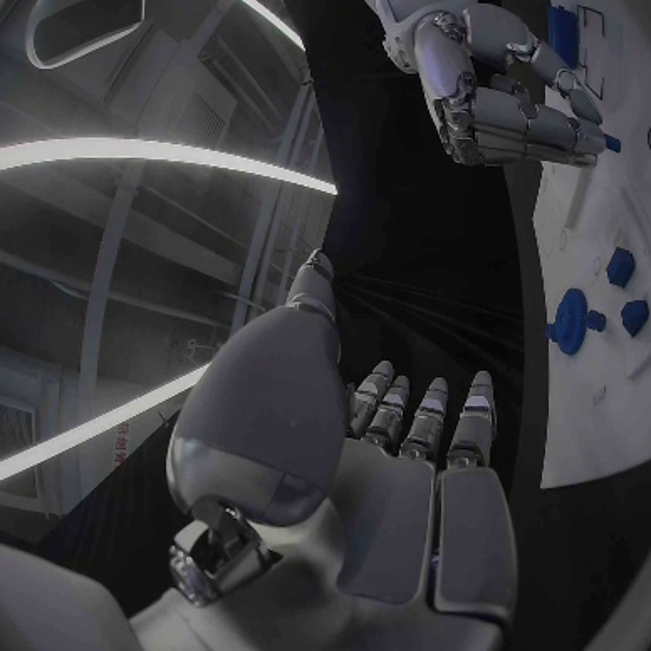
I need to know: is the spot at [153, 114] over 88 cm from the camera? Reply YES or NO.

YES

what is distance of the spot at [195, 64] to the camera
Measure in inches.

64.4 in

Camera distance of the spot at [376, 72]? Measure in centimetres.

97.0 cm

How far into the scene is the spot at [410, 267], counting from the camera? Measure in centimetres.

125.9 cm

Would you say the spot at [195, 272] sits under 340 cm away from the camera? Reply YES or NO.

YES

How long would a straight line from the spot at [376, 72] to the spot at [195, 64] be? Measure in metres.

2.258 m

